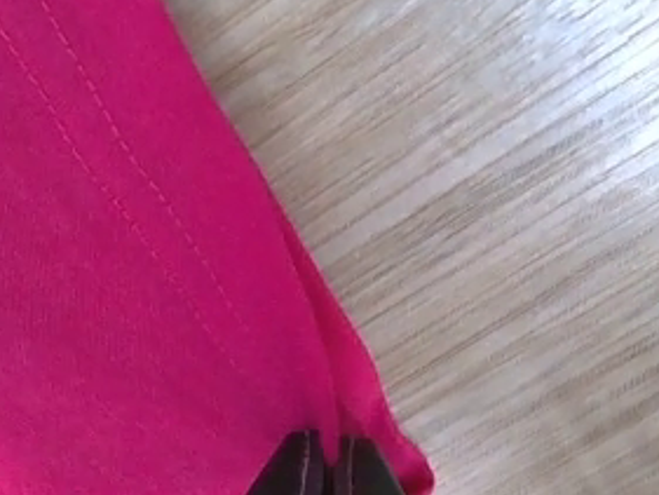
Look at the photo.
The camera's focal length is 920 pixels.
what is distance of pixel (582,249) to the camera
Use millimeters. 139 millimeters
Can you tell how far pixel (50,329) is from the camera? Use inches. 5.6 inches
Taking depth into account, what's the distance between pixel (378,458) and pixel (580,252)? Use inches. 1.7 inches
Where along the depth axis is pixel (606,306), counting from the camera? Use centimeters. 14.2 centimeters
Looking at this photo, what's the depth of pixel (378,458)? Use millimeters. 130 millimeters
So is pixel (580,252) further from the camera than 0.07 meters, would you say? yes
